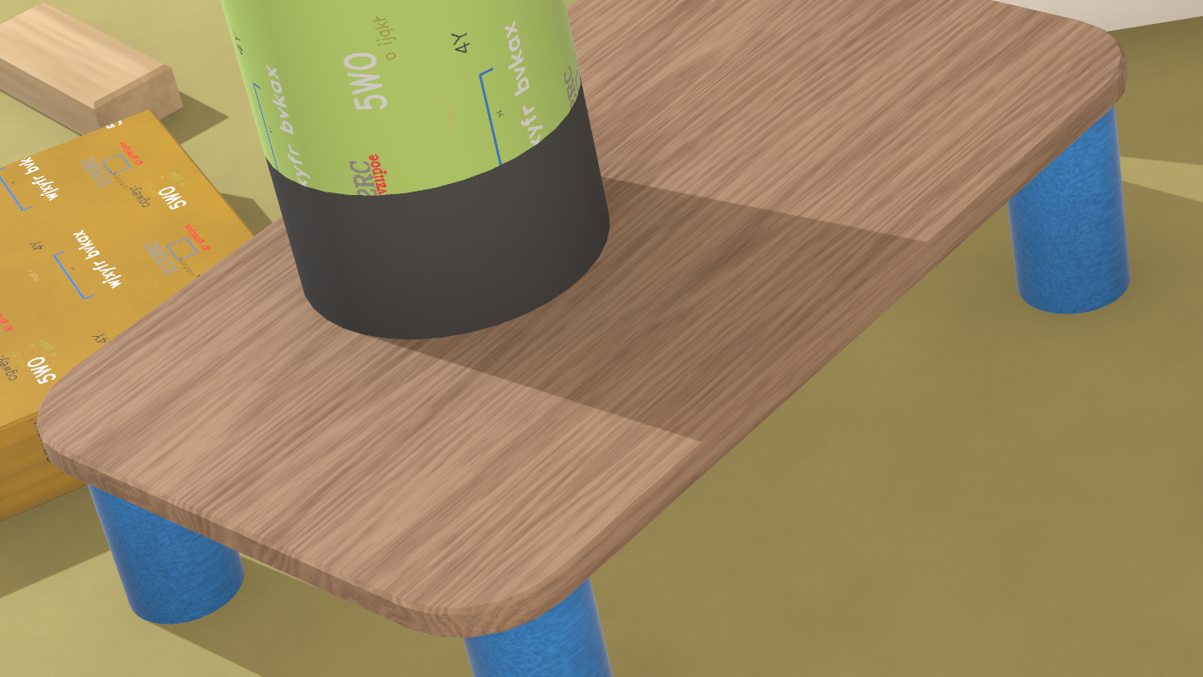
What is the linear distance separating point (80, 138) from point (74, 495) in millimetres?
141

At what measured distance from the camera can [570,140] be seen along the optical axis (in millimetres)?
681

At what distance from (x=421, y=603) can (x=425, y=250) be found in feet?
0.32

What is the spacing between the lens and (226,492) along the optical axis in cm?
65.1

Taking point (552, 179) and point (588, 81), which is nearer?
point (552, 179)

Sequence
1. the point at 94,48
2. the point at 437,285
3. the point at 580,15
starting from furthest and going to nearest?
the point at 94,48 > the point at 580,15 > the point at 437,285

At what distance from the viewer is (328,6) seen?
636 millimetres

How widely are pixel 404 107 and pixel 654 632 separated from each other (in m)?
0.14

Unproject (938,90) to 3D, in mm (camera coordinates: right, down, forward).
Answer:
(83, -61, 736)

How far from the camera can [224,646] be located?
2.321 ft

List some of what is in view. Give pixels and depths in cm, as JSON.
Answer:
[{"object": "block", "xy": [81, 71], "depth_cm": 92.3}]

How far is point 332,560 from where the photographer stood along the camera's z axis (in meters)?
0.62

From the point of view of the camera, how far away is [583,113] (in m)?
0.69

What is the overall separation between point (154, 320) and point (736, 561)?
15.1 cm

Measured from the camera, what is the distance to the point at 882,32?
2.506 ft

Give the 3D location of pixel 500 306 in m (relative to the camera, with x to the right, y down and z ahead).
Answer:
(-0.023, -0.007, 0.683)

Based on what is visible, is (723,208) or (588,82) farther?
(588,82)

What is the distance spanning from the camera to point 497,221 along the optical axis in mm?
672
